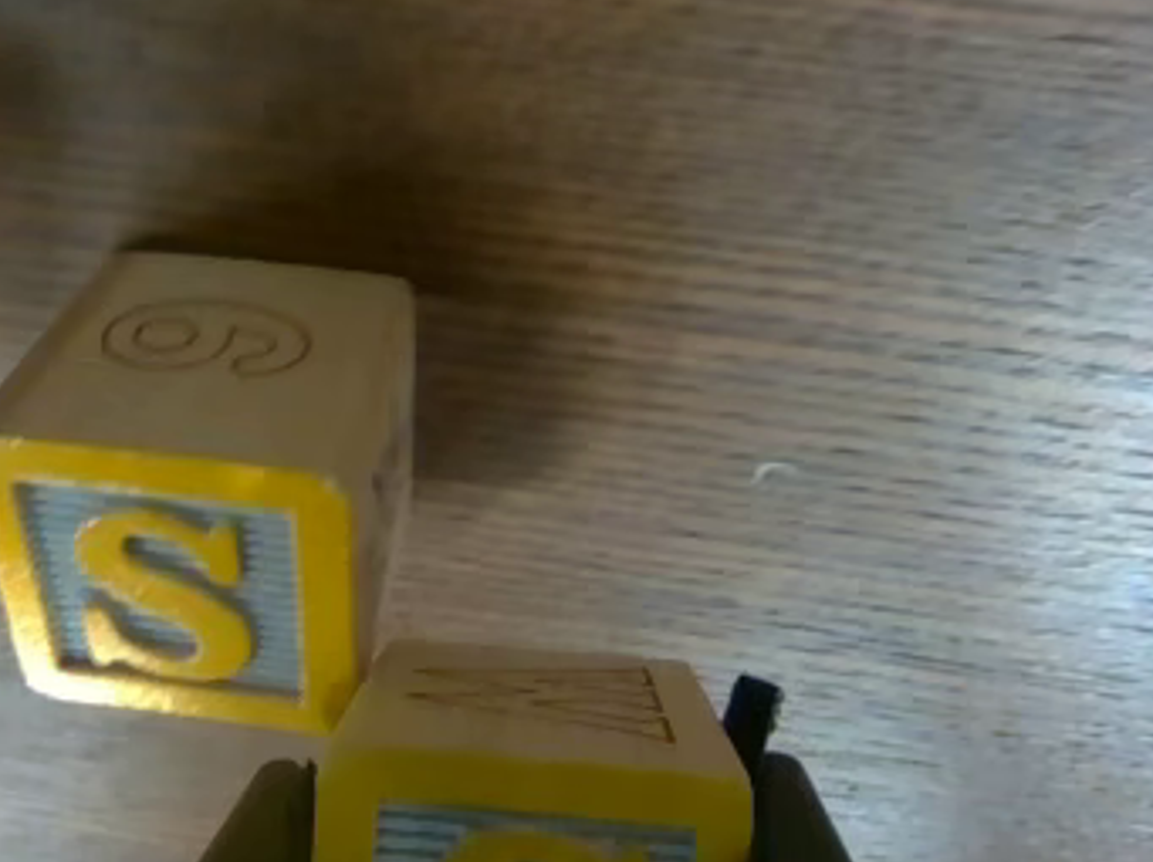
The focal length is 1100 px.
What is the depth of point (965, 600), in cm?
12.1
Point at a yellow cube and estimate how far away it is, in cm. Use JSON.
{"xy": [191, 437], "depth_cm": 8.3}
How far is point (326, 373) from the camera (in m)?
0.09
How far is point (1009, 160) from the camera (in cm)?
9.2
